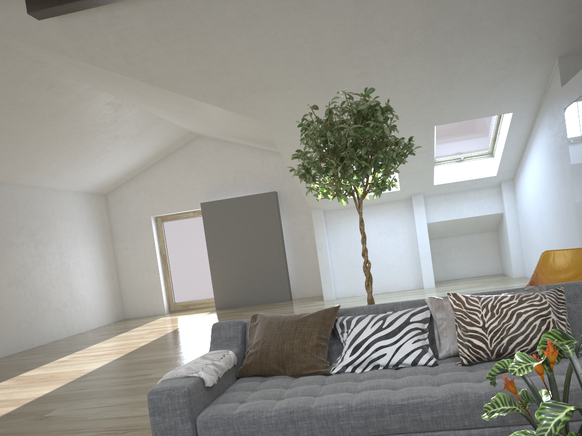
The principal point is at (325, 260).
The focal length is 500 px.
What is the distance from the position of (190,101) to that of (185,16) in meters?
1.55

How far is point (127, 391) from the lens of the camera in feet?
14.8

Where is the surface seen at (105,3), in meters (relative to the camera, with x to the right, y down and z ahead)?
(-1.98, -2.30, 4.53)

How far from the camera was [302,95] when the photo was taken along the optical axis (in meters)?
6.22

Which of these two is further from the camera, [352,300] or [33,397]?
[352,300]

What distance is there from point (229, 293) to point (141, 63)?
5.70 meters

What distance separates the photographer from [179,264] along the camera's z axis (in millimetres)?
11129

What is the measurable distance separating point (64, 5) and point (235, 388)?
395cm

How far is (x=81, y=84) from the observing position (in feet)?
22.5

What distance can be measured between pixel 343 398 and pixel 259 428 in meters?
0.38

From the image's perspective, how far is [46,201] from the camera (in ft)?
30.2

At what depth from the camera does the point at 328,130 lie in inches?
127

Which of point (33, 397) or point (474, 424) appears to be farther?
point (33, 397)

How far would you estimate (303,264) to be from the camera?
413 inches

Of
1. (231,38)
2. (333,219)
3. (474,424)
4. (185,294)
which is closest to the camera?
(474,424)

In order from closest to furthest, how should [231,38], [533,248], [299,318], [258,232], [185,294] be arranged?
[299,318] → [231,38] → [533,248] → [258,232] → [185,294]

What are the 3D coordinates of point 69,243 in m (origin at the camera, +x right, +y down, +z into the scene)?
(-4.93, -0.32, 9.67)

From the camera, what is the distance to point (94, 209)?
10.6m

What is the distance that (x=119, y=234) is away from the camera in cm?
1108

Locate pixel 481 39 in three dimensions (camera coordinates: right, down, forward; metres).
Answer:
(1.71, -2.42, 5.54)

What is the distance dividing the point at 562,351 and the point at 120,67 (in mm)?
5668

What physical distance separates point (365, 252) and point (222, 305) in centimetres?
763

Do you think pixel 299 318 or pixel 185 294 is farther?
pixel 185 294
